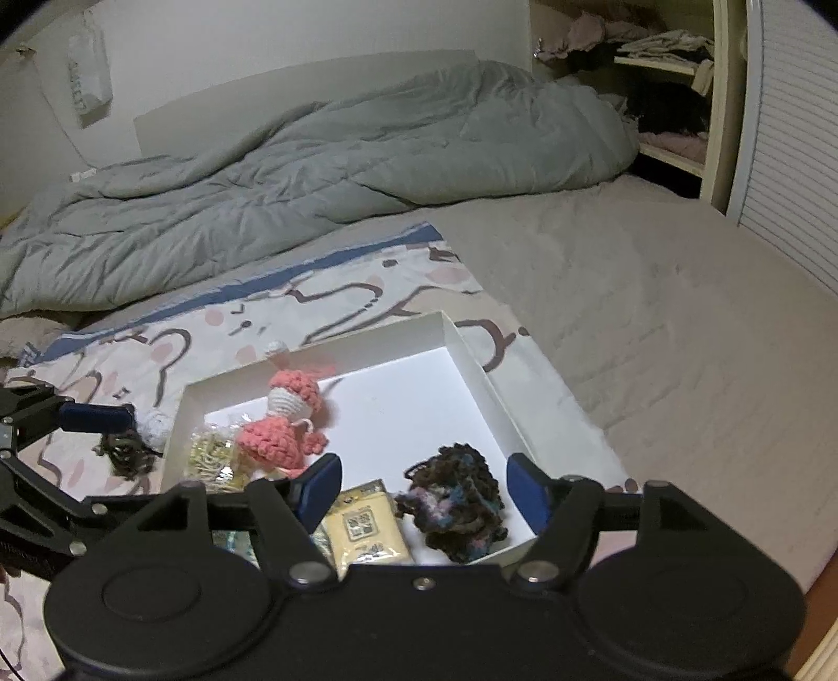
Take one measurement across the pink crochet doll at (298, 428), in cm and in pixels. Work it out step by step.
True size ≈ 6.4 cm
Edge pixels: (267, 409), (325, 445)
Apparent size = √((325 − 267)² + (445 − 409)²) = 68 px
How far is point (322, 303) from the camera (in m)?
0.55
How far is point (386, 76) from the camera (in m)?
1.00
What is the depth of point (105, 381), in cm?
46.3
